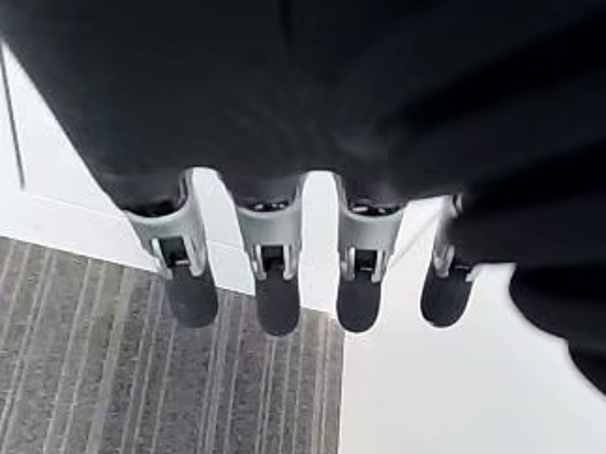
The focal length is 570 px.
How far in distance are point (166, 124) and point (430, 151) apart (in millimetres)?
38

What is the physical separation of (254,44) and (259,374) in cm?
62.2

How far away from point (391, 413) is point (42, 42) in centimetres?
52.6

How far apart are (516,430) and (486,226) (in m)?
0.327

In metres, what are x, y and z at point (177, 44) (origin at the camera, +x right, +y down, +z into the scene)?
(-0.014, -0.021, 0.072)

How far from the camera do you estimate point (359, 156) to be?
0.278 ft

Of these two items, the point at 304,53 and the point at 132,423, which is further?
the point at 132,423

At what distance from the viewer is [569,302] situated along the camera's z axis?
75mm

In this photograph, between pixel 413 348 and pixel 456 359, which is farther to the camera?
pixel 413 348

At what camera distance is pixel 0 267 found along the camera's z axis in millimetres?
649

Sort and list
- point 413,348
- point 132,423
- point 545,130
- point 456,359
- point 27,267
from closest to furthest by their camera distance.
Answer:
1. point 545,130
2. point 456,359
3. point 413,348
4. point 132,423
5. point 27,267

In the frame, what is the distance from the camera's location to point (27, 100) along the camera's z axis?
1.625 ft

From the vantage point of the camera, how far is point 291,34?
0.069 metres

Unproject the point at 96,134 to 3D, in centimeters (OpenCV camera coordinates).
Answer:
(-3.0, -1.3, 9.0)

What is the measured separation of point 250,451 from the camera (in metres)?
0.612

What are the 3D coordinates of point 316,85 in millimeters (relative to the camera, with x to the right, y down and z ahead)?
(2, -17, 74)

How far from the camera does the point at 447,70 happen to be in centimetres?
6.5

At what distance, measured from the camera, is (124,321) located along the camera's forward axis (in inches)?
25.61

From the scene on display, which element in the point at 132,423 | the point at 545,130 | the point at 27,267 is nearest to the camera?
the point at 545,130

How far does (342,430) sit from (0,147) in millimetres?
453

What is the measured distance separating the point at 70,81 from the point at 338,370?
25.32 inches

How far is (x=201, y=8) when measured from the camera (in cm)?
6.7

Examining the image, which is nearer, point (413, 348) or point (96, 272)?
point (413, 348)
